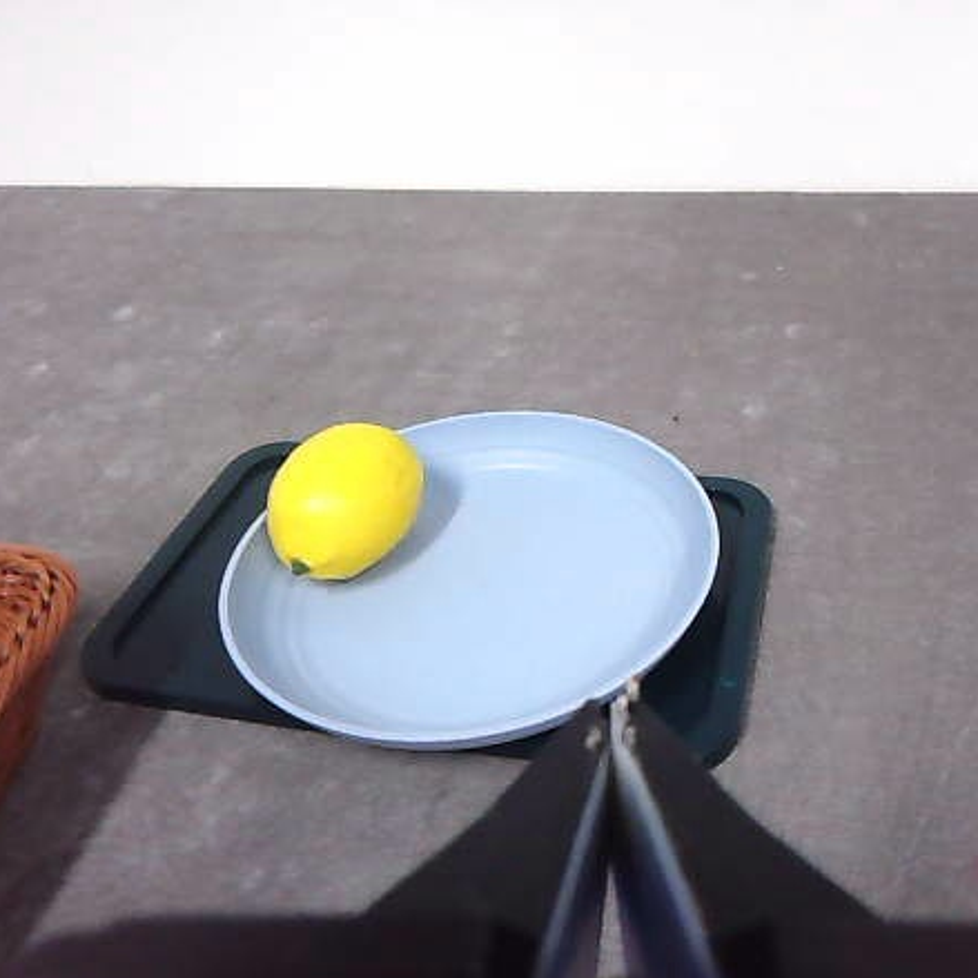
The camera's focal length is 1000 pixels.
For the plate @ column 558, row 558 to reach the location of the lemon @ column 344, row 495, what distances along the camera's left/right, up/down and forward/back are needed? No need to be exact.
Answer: Left: 8 centimeters; up: 3 centimeters; back: 3 centimeters
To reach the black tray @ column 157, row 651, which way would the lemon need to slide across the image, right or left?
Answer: Left
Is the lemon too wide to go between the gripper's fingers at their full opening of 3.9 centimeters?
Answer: Yes
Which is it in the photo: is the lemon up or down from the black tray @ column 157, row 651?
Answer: Up
